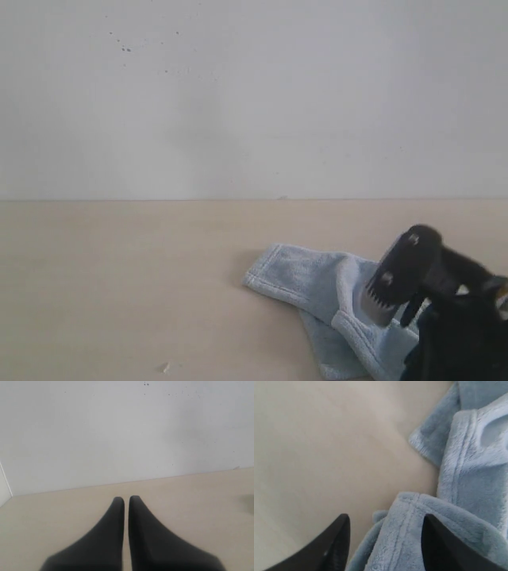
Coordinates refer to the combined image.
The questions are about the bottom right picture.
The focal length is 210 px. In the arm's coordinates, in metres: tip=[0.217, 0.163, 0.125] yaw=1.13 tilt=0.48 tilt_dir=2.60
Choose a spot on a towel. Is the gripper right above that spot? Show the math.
Towel: pixel (478, 465)
Going straight down, the gripper lands at: (380, 514)
Offset right in the image ~ 0.110 m
Offset up in the image ~ 0.057 m
Image right, in the arm's axes = (cos(yaw), sin(yaw)) = (cos(1.13), sin(1.13)) = (0.427, 0.904)
Image up, in the arm's axes = (-sin(yaw), cos(yaw)) = (-0.904, 0.427)
Move = offset right * image right + offset up * image up = 0.110 * (0.427, 0.904) + 0.057 * (-0.904, 0.427) = (-0.005, 0.124) m
New position = tip + move = (0.217, 0.163) + (-0.005, 0.124) = (0.212, 0.287) m
Length of the move = sqrt((-0.005)**2 + 0.124**2) = 0.124 m
Lined up (within 0.02 m)? 0.124 >= 0.02, so no
